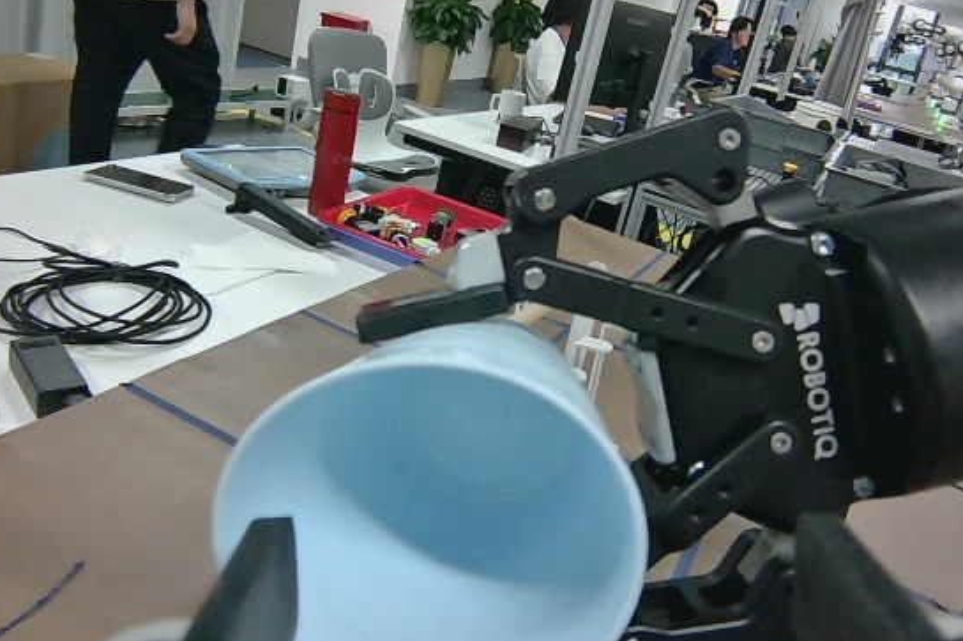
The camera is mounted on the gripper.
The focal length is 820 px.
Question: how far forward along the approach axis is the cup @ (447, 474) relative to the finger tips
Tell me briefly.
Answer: Something like 0.049 metres.

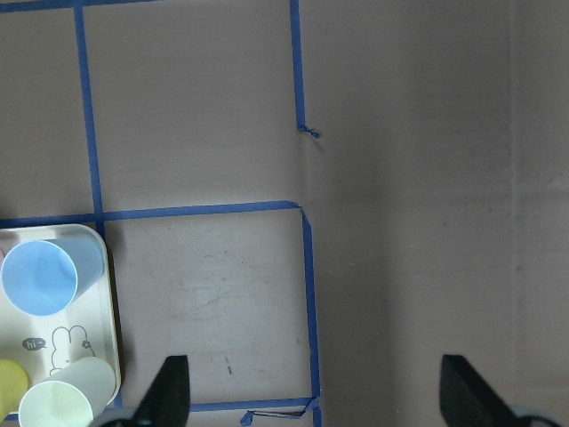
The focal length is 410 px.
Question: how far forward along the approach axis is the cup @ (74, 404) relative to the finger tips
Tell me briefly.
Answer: Something like 0.285 metres.

